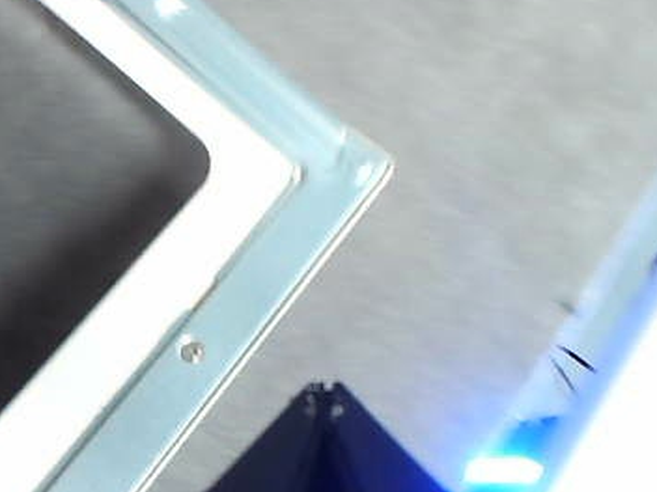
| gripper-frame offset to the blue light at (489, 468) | 6.2cm to the right, 12.1cm down and 16.5cm forward |
